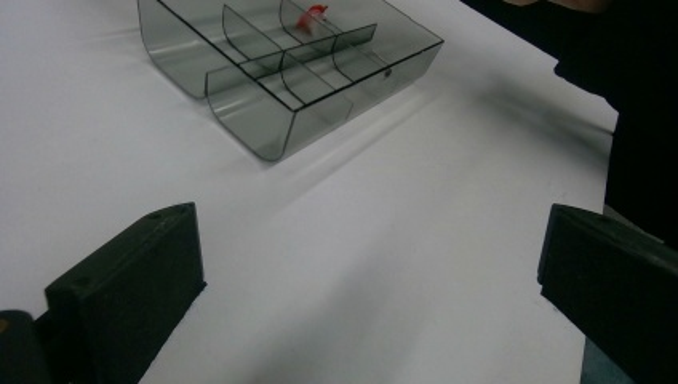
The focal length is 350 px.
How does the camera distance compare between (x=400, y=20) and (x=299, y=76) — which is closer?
(x=299, y=76)

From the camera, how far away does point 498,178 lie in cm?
26.9

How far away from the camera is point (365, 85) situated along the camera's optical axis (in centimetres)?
21.4

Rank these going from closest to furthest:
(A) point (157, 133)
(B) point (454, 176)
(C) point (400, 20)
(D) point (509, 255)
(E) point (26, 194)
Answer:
(E) point (26, 194) < (A) point (157, 133) < (D) point (509, 255) < (B) point (454, 176) < (C) point (400, 20)

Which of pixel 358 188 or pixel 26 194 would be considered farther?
pixel 358 188

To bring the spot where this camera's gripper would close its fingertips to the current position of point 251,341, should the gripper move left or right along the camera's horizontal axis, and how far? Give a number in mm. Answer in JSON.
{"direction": "left", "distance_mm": 45}

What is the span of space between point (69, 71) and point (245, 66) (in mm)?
96

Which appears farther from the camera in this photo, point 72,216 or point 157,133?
point 157,133

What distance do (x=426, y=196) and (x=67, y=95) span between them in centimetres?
21.4

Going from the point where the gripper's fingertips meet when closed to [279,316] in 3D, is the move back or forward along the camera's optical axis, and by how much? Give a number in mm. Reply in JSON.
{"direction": "forward", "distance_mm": 37}

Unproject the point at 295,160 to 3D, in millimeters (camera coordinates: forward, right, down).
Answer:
(209, -26, -19)

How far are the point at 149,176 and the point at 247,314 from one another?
0.274 feet

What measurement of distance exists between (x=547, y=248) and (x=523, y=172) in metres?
0.228

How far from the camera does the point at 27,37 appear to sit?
198 millimetres

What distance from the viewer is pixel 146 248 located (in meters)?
0.064

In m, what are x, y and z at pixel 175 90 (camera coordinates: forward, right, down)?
(0.211, -0.100, -0.062)

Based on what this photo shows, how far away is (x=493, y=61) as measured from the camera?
0.416 m

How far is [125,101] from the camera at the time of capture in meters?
0.194

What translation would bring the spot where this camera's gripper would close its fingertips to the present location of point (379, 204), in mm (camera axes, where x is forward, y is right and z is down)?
(97, 15, 0)

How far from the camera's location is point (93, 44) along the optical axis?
0.213 meters

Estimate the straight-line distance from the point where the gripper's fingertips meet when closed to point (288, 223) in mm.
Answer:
77

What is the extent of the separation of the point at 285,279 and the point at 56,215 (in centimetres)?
10.0

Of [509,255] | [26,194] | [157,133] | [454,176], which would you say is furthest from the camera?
[454,176]

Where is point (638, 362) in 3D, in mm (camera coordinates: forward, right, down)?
(66, 58, 33)

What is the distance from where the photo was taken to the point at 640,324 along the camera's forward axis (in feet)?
0.216

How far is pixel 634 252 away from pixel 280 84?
21.8 centimetres

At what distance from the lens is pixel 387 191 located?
219mm
